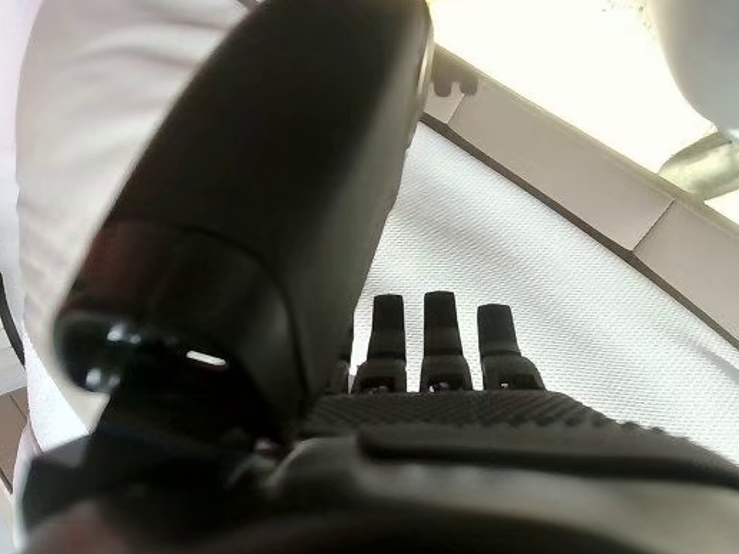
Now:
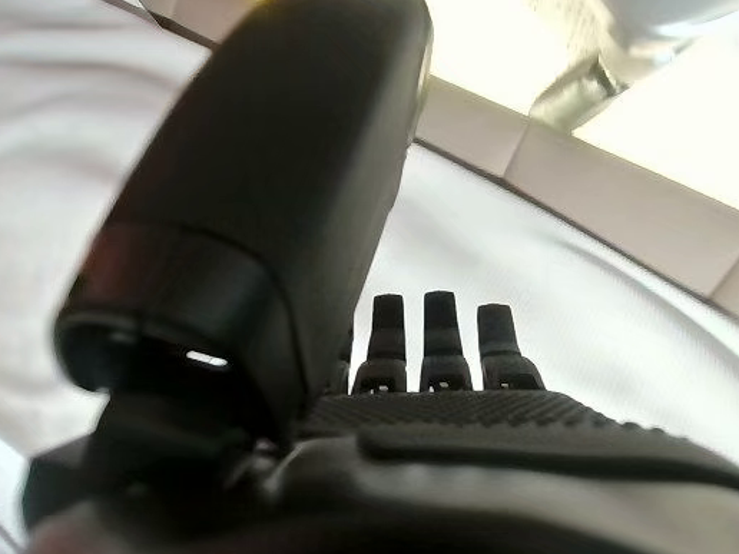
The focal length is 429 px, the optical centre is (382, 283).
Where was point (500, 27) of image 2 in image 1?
[646, 75]
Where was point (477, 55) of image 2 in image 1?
[613, 100]
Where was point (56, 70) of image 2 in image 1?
[185, 69]
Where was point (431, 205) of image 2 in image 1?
[554, 276]
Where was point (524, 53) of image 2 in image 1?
[670, 107]
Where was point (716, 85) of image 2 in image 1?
out of view
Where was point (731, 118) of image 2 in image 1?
out of view
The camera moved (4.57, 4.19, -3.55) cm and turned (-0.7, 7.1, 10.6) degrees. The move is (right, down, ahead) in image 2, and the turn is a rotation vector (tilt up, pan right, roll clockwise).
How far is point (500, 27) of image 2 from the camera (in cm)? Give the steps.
Same point in image 1: (646, 75)
Lens distortion: small
Without the rotation = (646, 75) rotated by (0.7, -7.1, -10.6) degrees = (539, 43)
Parallax in x = 539 − 500 = 39 px
Pixels from centre = 539 − 382 = 157 px
Depth = (focal length × move right − pixels from centre × move ahead) ÷ parallax = (429 × 4.57 − 157 × (-3.55)) ÷ 39 = (1960.53 − (-557.35)) ÷ 39 = 2517.88 ÷ 39 = 64.6 cm
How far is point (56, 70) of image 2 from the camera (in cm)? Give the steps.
Same point in image 1: (185, 69)
Lens distortion: small
Without the rotation = (185, 69) rotated by (0.7, -7.1, -10.6) degrees = (74, 94)
Parallax in y = 94 − 70 = 24 px
Pixels from centre = 94 − 283 = -189 px
Depth = (focal length × move down − pixels from centre × move ahead) ÷ parallax = (429 × 4.19 − (-189) × (-3.55)) ÷ 24 = (1797.51 − 670.95) ÷ 24 = 1126.56 ÷ 24 = 46.9 cm
